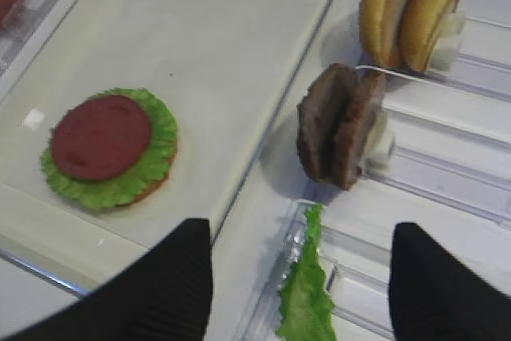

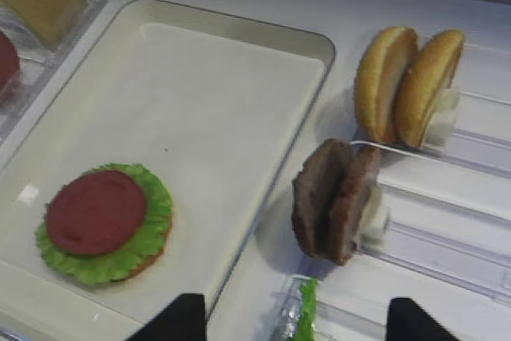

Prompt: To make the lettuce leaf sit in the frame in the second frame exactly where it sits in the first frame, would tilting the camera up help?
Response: No.

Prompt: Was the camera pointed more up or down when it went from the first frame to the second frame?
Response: Up.

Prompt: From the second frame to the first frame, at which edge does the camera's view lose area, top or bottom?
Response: Top.

